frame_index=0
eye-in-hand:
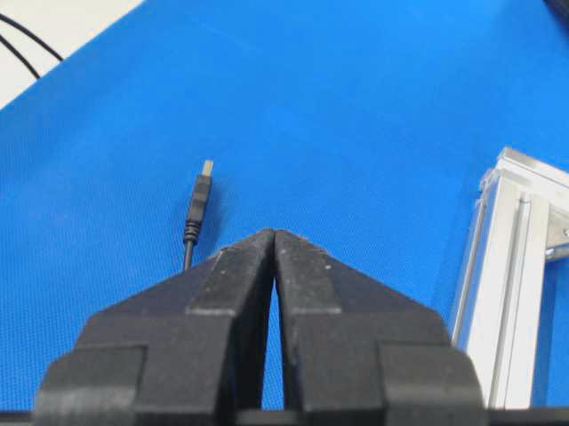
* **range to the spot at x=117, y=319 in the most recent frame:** 80 millimetres
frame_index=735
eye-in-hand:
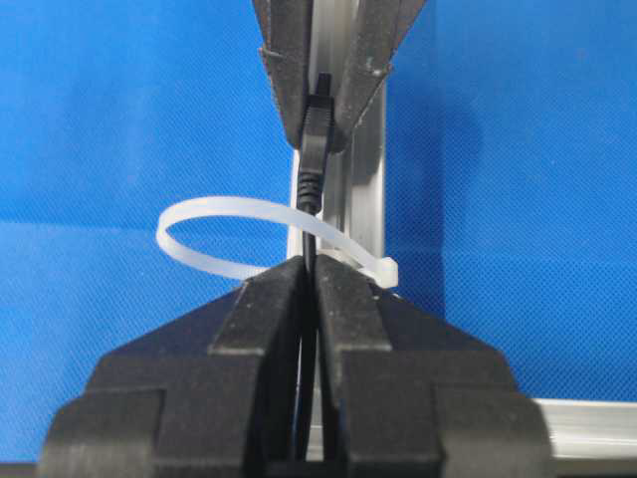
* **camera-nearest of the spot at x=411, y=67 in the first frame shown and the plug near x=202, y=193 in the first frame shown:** The plug near x=202, y=193 in the first frame shown
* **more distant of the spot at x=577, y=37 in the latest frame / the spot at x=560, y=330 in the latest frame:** The spot at x=577, y=37 in the latest frame
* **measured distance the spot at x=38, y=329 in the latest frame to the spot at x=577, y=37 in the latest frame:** 229 millimetres
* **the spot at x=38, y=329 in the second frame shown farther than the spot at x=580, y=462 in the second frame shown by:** 47 millimetres
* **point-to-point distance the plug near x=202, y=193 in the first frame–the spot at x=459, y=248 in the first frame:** 136 millimetres
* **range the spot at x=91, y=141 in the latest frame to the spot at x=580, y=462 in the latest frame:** 196 millimetres
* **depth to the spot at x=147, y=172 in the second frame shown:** 238 millimetres
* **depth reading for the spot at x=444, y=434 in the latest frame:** 70 millimetres
